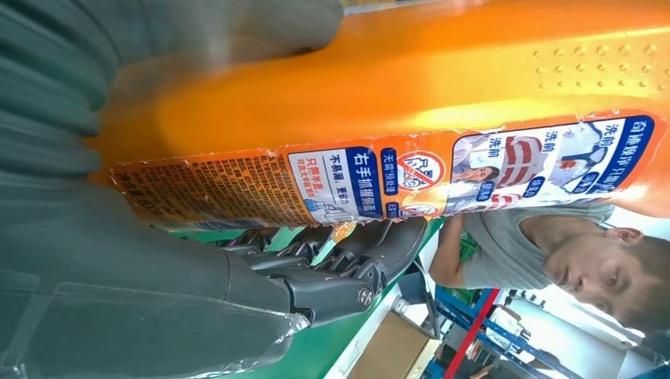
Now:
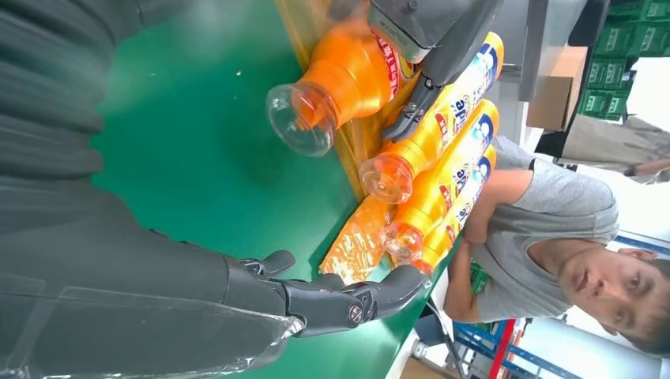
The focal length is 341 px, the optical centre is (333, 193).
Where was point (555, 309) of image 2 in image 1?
[538, 283]
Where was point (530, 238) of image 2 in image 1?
[524, 211]
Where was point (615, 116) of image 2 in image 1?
hidden
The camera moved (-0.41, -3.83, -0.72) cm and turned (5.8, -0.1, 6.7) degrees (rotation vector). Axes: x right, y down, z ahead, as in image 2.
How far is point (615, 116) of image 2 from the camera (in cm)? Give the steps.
Match in image 1: hidden, so can't triangulate
Estimated depth ≈ 290.1 cm
